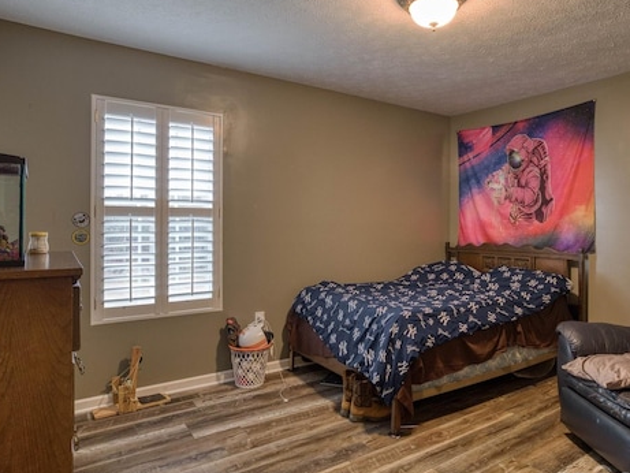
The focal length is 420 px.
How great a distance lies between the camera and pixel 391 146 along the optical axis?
4346mm

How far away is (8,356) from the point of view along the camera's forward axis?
1.29m

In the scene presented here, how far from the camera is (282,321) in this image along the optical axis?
3.77 metres

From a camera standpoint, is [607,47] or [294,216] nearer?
[607,47]

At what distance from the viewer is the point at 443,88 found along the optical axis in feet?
12.3

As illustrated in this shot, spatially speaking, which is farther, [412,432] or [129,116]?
[129,116]

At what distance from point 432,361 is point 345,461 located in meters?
0.81

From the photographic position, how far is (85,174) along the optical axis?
9.95ft

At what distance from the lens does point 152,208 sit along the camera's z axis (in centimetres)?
322

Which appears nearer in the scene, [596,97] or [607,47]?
[607,47]

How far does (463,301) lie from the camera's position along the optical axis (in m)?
3.00

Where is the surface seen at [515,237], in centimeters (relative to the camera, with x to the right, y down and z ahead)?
(201, 1, 403)

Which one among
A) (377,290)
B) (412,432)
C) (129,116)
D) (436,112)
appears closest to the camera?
(412,432)

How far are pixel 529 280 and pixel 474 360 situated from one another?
100cm

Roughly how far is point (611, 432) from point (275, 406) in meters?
2.05

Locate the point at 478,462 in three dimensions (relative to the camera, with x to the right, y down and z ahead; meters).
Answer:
(0.89, 1.22, 2.22)

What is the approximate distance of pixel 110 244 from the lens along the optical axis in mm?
3093

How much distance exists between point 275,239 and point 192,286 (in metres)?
0.78

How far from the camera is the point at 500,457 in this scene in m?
2.25

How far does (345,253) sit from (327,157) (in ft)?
3.06

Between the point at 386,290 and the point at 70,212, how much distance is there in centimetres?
246

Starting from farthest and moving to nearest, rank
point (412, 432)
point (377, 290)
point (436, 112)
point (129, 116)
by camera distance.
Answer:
point (436, 112), point (377, 290), point (129, 116), point (412, 432)

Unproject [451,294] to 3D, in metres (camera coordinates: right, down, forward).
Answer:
(1.12, 0.47, 3.33)
